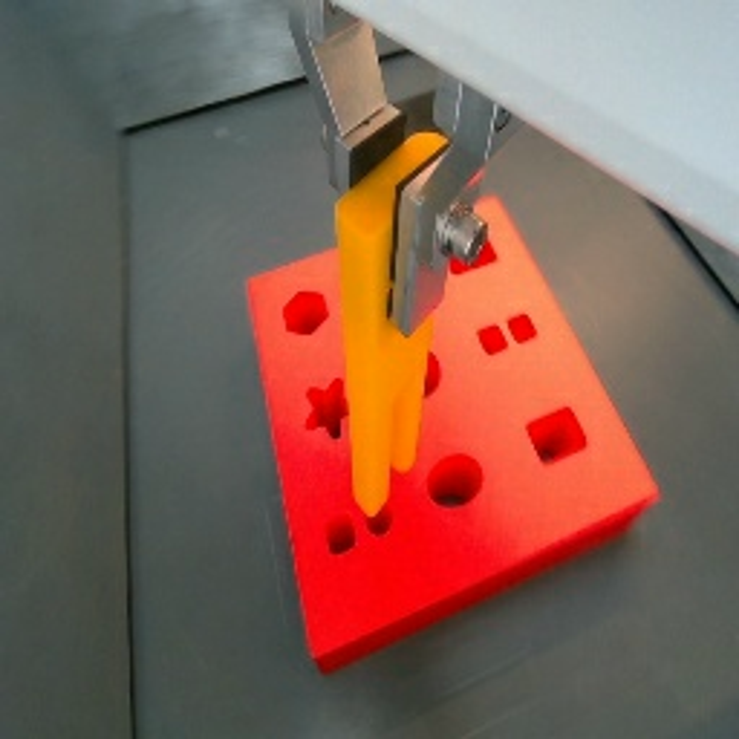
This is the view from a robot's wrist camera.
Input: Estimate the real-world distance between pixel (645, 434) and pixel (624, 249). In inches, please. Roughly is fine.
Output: My estimate is 6 in.
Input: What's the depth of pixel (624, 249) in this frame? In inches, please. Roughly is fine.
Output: 17 in from the camera.
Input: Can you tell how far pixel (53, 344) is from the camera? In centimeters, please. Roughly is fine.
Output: That's 36 cm.
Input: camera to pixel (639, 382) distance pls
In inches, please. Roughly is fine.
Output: Roughly 15 in.
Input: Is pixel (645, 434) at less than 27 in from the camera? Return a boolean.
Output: True
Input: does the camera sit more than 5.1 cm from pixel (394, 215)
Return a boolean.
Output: True
